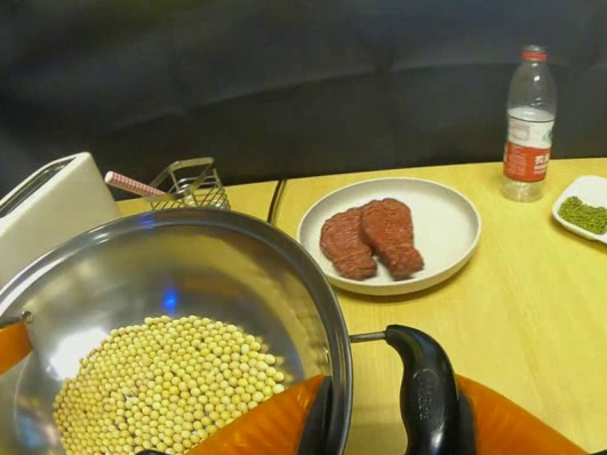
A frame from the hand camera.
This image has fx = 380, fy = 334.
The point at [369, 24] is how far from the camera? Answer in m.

0.43 m.

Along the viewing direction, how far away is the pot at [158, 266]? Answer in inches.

10 in.

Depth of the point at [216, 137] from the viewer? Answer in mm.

559 mm.

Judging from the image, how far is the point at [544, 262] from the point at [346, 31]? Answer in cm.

42 cm.

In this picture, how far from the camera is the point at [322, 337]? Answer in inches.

6 in.

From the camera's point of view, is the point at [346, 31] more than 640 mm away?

No.

